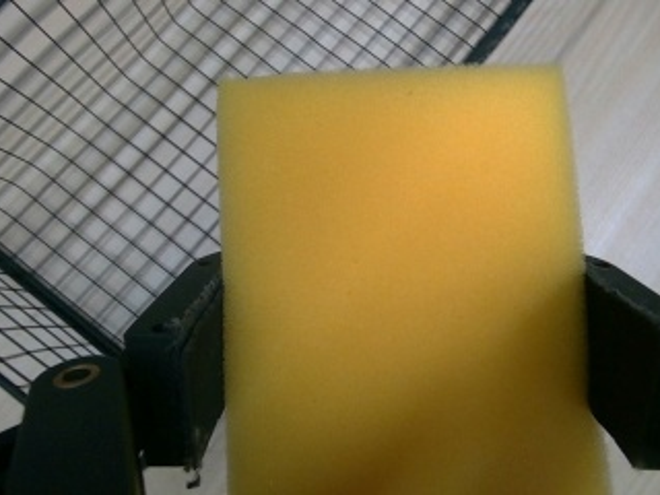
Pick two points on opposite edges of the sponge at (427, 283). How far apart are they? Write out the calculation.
True span ≈ 6.5 cm
Endpoints: (225, 289), (582, 279)
Apparent span = sqrt((582 - 225)^2 + (289 - 279)^2) = 357 px
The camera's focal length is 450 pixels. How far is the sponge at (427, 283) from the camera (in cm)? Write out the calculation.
Depth = focal length * true span / apparent span = 450 * 6.5 / 357 = 8.2 cm
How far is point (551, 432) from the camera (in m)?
0.079
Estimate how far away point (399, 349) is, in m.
0.079
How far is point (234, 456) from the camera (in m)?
0.078
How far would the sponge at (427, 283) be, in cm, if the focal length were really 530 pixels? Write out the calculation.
Depth = focal length * true span / apparent span = 530 * 6.5 / 357 = 9.6 cm
